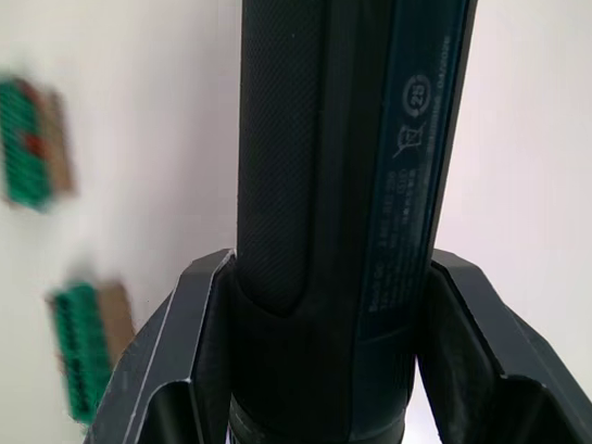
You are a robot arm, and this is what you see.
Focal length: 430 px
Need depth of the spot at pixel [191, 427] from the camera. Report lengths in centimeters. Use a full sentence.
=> The spot at pixel [191, 427] appears at a camera distance of 6.0 centimeters.
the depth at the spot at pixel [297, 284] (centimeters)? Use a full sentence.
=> The camera is separated from the spot at pixel [297, 284] by 6.7 centimeters.
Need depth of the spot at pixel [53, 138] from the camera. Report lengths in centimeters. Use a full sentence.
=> The spot at pixel [53, 138] lies at roughly 15.6 centimeters from the camera.
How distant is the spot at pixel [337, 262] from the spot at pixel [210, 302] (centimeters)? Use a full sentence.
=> Between the spot at pixel [210, 302] and the spot at pixel [337, 262], the distance is 2.2 centimeters.
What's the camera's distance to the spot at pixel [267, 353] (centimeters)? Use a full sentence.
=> The distance between the lens and the spot at pixel [267, 353] is 7.2 centimeters.
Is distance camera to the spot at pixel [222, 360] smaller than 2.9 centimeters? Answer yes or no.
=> No.
